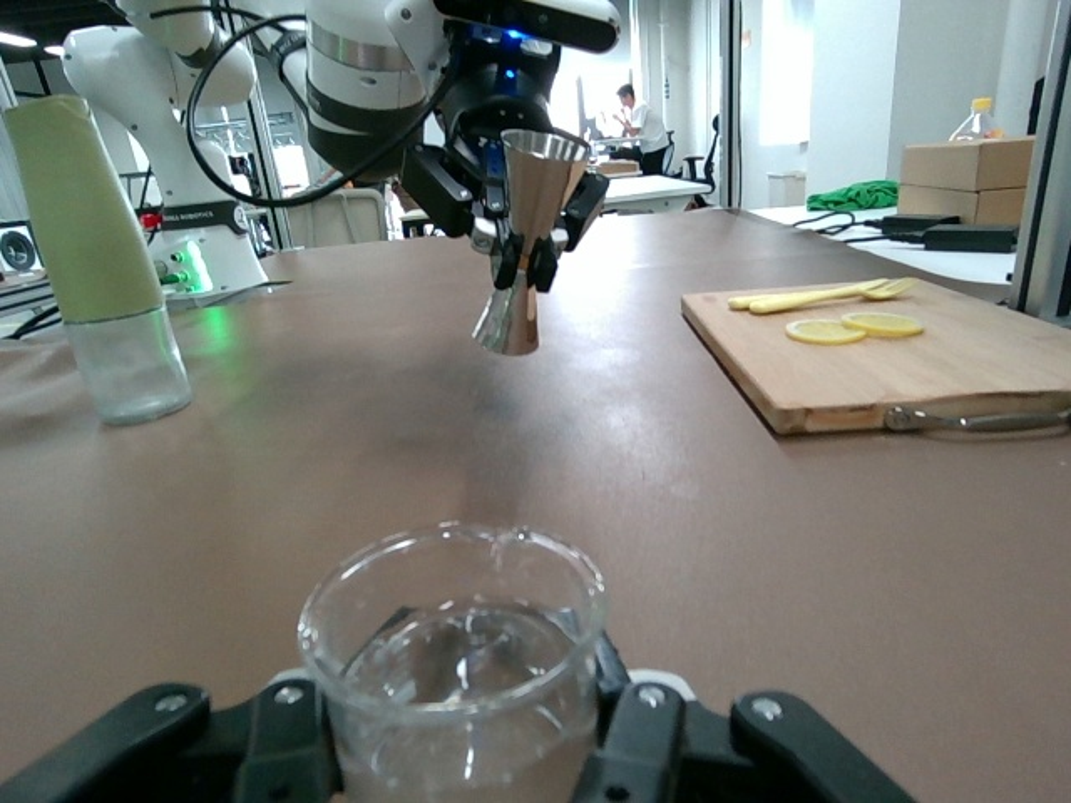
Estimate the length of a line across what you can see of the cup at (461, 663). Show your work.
Physical size ≈ 5.7 cm
Edges: (305, 663), (594, 663)
Apparent size = 594 − 305 = 289 px
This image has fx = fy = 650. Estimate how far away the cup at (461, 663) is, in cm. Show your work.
Distance from the camera = focal length × physical size ÷ apparent size = 650 × 5.7 ÷ 289 = 12.8 cm
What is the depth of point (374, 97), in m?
0.451
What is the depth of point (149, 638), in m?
0.254
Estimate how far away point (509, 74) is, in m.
0.379
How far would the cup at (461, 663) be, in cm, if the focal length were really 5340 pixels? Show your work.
Distance from the camera = focal length × physical size ÷ apparent size = 5340 × 5.7 ÷ 289 = 105.3 cm
